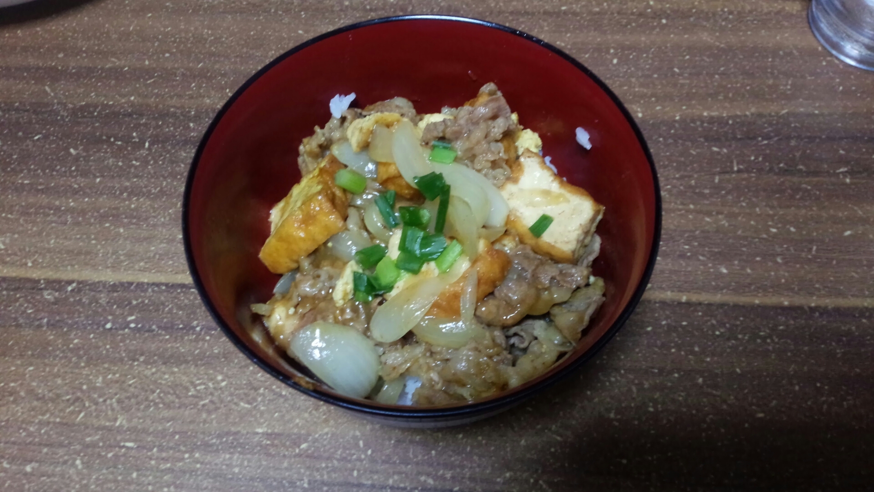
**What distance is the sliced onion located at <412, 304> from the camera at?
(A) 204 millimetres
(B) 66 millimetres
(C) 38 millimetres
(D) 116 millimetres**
(A) 204 millimetres

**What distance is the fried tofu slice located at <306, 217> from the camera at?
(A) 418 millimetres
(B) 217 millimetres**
(B) 217 millimetres

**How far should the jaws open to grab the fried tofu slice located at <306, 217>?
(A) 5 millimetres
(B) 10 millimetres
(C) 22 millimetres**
(C) 22 millimetres

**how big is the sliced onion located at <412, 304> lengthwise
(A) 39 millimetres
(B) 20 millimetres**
(A) 39 millimetres

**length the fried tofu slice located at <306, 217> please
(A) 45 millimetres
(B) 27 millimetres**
(A) 45 millimetres

